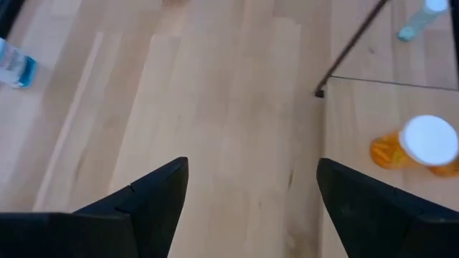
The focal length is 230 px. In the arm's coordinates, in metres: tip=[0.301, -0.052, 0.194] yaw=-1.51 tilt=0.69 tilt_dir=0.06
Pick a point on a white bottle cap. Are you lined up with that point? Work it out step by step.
White bottle cap: pixel (427, 137)
Where the gripper would land, going straight down: (240, 199)
Error right in the image ~ 0.164 m
Error up in the image ~ 0.044 m
Image right, in the arm's axes = (cos(yaw), sin(yaw)) = (cos(-1.51), sin(-1.51)) = (0.061, -0.998)
Image up, in the arm's axes = (-sin(yaw), cos(yaw)) = (0.998, 0.061)
Move = error right * image right + error up * image up = 0.164 * (0.061, -0.998) + 0.044 * (0.998, 0.061) = (0.054, -0.161) m
Target = tip + move = (0.301, -0.052) + (0.054, -0.161) = (0.355, -0.213) m
Length of the move = sqrt(0.054**2 + (-0.161)**2) = 0.170 m
Lined up (within 0.02 m)? 0.170 >= 0.02, so no
